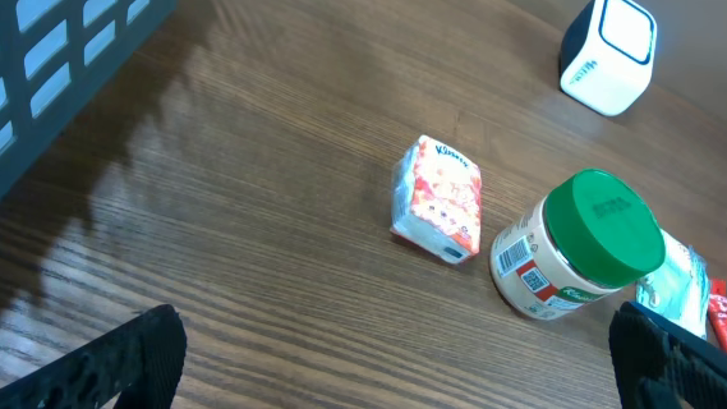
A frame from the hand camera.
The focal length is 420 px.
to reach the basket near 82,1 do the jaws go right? No
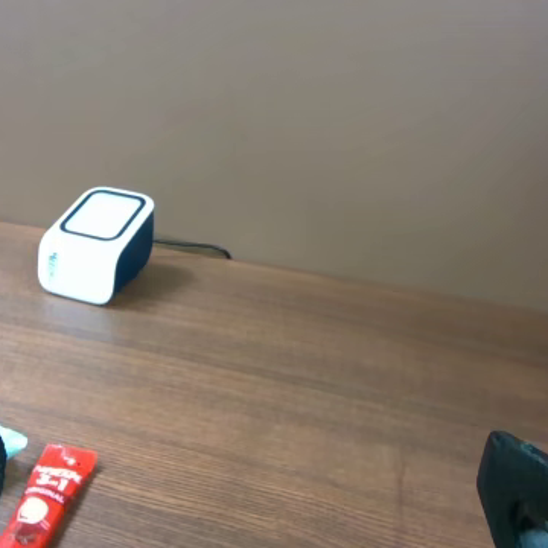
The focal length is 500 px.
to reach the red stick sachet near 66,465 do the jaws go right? No
